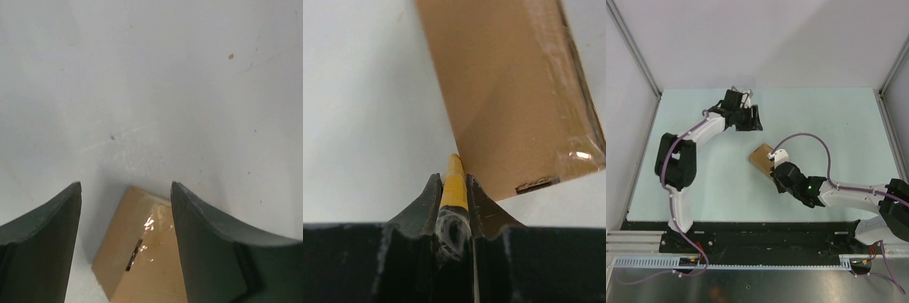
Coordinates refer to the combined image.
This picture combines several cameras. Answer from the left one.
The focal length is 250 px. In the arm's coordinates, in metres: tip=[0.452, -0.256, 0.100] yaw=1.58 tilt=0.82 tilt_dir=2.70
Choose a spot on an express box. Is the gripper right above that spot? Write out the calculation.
Express box: pixel (142, 252)
Spot straight below the gripper: (89, 162)
Gap right in the image ≈ 0.030 m
Gap up in the image ≈ -0.072 m
Image right, in the arm's axes = (cos(yaw), sin(yaw)) = (cos(1.58), sin(1.58)) = (-0.009, 1.000)
Image up, in the arm's axes = (-sin(yaw), cos(yaw)) = (-1.000, -0.009)
Move = gap right × image right + gap up × image up = 0.030 × (-0.009, 1.000) + (-0.072) × (-1.000, -0.009) = (0.072, 0.031) m
Goal = tip + move = (0.452, -0.256) + (0.072, 0.031) = (0.524, -0.225) m
Length of the move = √(0.072² + 0.031²) = 0.078 m
Lined up (within 0.02 m)? 0.078 ≥ 0.02, so no
